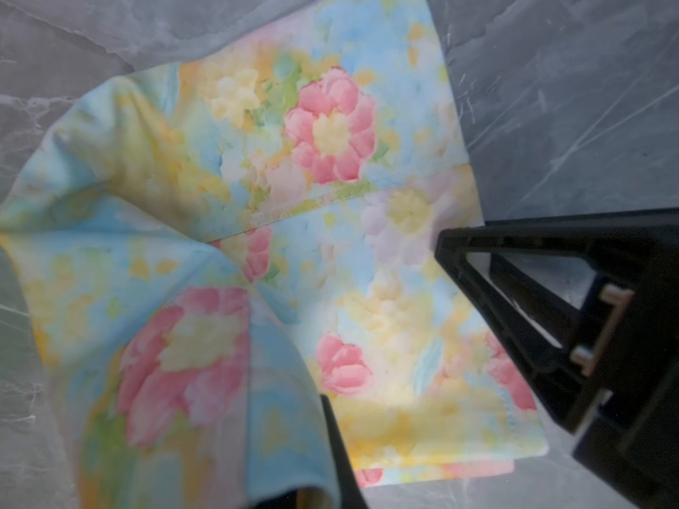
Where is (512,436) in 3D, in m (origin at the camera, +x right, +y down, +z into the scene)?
(0.090, 0.089, 0.164)

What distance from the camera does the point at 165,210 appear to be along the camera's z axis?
0.155m

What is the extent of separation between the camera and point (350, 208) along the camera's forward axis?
6.13 inches

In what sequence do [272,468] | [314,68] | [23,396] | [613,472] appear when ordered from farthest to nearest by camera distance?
[23,396] > [314,68] > [613,472] > [272,468]

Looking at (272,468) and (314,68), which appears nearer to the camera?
(272,468)

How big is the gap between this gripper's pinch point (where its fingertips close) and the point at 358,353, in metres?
0.071

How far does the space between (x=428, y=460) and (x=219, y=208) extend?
17.6cm

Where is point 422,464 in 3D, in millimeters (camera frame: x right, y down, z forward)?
(45, 108, 166)

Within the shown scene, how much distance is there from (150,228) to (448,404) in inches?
7.13

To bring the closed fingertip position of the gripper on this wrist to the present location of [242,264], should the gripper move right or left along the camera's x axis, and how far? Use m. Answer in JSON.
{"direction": "left", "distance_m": 0.044}

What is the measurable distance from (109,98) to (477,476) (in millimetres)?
280

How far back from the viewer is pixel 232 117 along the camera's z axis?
0.497 feet

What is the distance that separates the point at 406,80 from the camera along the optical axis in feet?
0.503

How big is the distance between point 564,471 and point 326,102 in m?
0.231

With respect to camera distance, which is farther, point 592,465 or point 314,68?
point 314,68

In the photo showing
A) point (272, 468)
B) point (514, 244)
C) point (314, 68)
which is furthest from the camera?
point (314, 68)

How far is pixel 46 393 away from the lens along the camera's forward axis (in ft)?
0.571

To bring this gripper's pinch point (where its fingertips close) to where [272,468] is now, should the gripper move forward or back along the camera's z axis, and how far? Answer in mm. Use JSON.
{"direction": "back", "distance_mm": 29}

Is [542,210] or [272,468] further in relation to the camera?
[542,210]

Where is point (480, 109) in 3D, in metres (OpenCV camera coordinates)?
(0.073, -0.072, 0.159)

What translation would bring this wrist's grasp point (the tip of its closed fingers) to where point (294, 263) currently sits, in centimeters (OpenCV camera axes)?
(-1.4, -4.5, 6.3)

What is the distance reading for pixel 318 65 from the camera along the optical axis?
0.492ft

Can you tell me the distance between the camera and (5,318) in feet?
0.558

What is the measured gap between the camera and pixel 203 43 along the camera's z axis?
155 millimetres

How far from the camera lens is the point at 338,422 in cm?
16.4

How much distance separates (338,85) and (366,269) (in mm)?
93

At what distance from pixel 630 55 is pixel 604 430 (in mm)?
169
